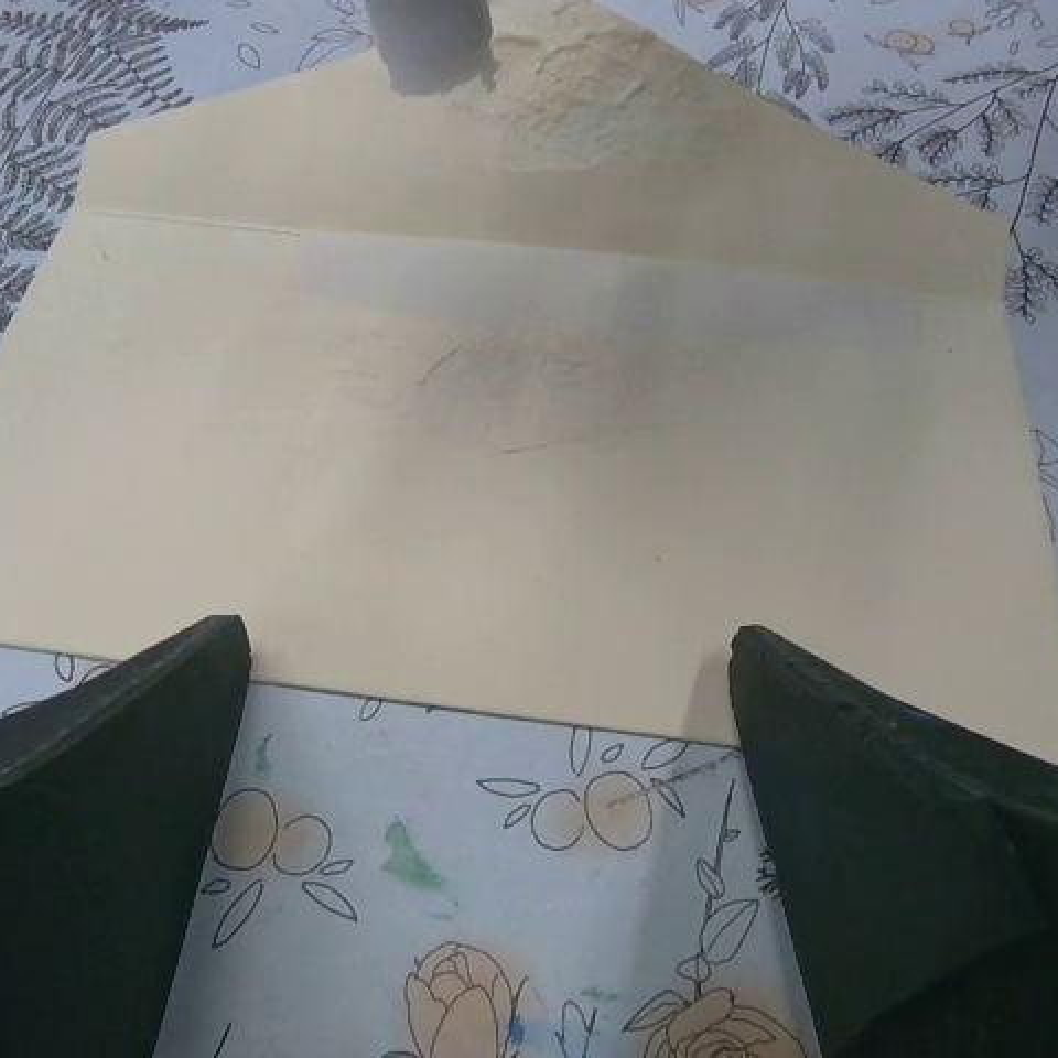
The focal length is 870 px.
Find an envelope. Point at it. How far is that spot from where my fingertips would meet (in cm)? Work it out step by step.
Where the fingertips would meet: at (486, 641), depth ≈ 14.9 cm
Envelope: at (519, 384), depth ≈ 18.3 cm
Forward = object depth - fingertip depth = 18.3 - 14.9 = 3.4 cm
Right of the fingertips ≈ 0.7 cm
Down from the fingertips ≈ -5.0 cm
Straight-line distance = √(forward² + right² + down²) = √(3.4² + 0.7² + (-5.0)²) = 6.1 cm
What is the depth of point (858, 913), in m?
0.096
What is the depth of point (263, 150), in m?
0.219
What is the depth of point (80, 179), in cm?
21.5
